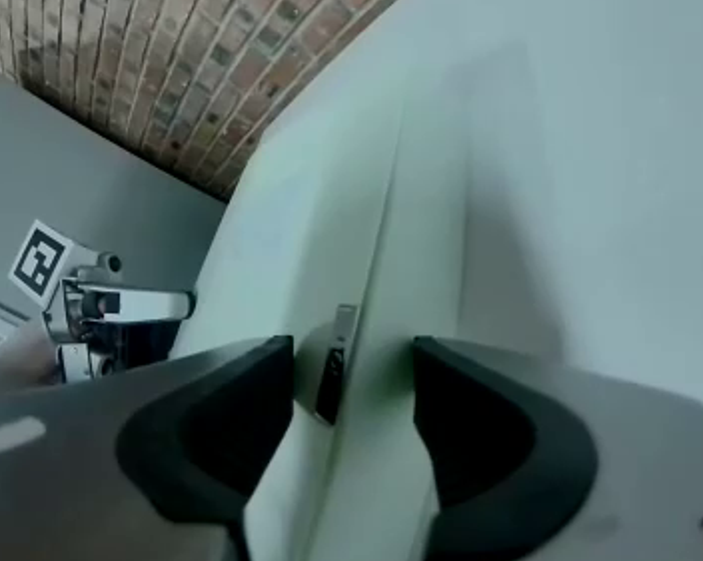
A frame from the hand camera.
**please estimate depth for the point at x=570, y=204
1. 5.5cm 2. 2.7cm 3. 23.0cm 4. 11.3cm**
4.

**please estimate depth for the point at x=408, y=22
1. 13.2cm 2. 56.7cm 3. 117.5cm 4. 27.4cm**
4.

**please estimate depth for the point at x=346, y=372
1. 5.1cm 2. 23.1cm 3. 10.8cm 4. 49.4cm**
3.

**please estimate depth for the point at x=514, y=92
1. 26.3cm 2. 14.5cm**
2.

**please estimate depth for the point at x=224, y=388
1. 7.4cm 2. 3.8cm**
1.

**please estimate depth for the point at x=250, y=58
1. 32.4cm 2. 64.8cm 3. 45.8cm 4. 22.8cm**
3.

